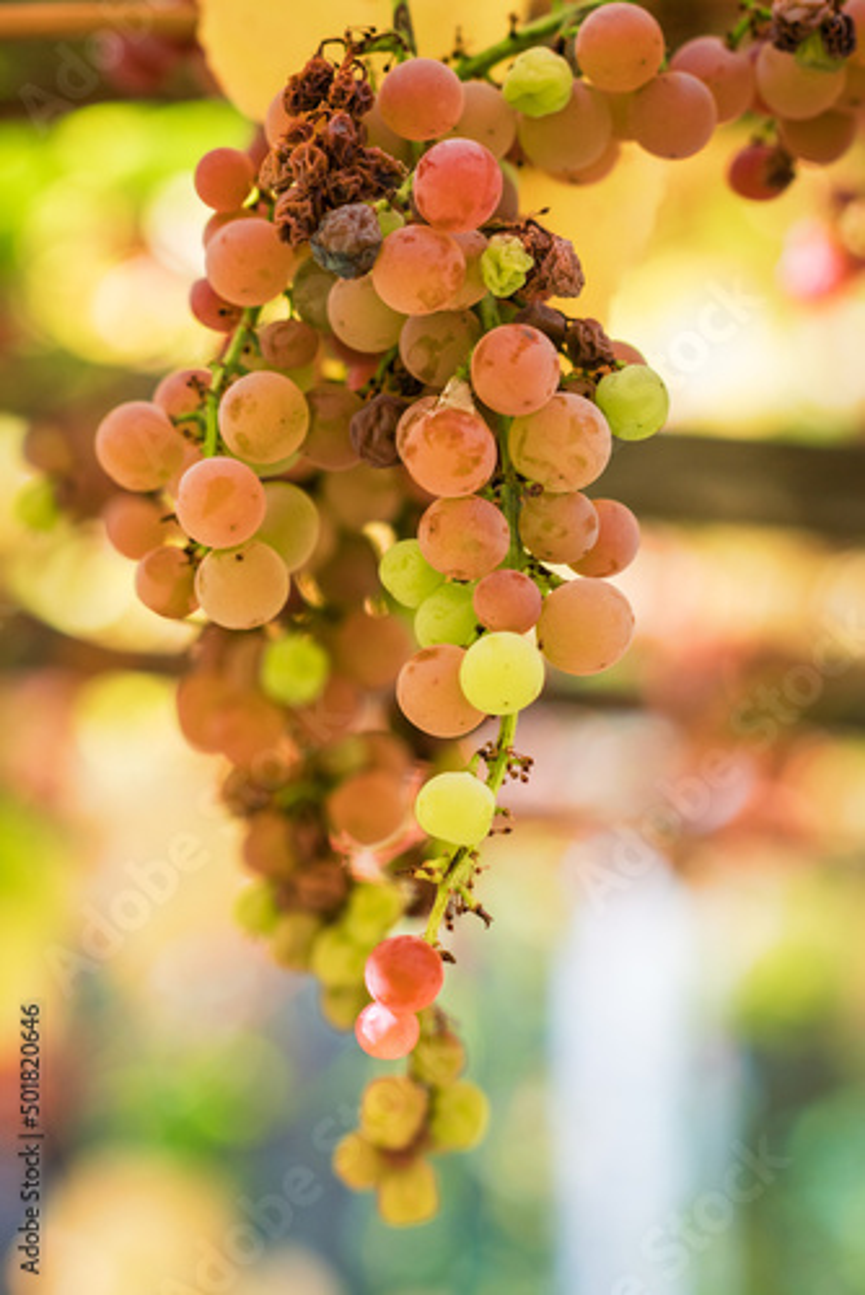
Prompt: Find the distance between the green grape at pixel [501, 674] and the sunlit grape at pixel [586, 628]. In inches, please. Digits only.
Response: 1.1

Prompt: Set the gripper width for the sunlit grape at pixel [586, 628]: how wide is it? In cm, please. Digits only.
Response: 1.8

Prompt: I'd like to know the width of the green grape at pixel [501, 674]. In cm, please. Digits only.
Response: 1.4

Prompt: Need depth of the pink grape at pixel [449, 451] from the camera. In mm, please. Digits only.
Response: 336

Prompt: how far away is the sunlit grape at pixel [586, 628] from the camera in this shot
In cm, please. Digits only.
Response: 34.7

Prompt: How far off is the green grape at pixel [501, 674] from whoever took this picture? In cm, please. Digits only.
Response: 32.7

